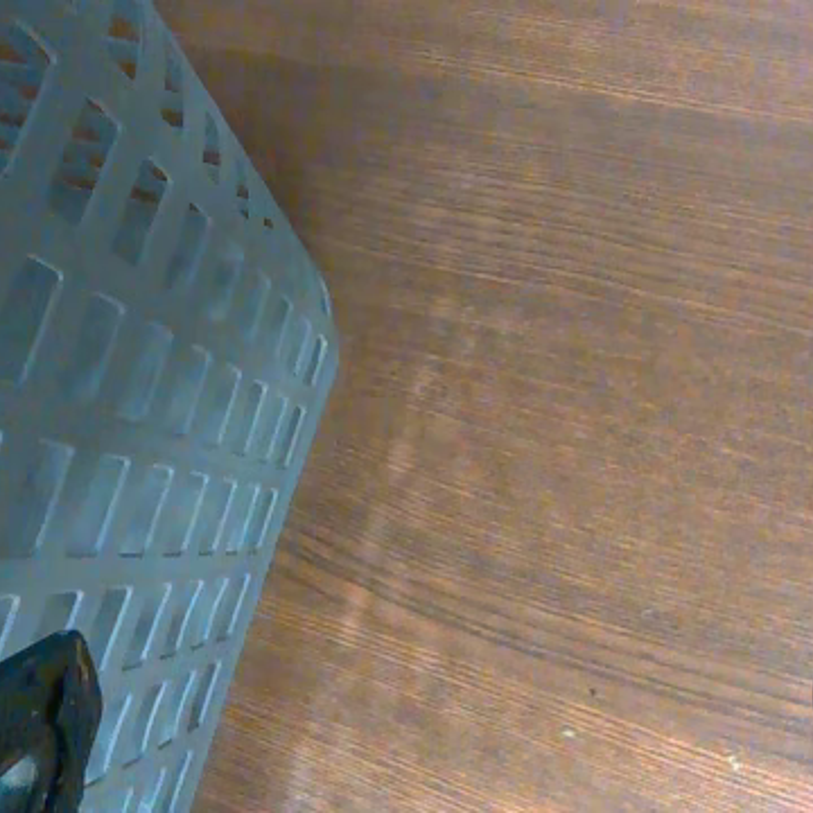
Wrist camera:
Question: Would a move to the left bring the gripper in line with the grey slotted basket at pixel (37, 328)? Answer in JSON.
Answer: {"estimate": true}

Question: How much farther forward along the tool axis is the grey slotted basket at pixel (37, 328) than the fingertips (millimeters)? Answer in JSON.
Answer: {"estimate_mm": 77}

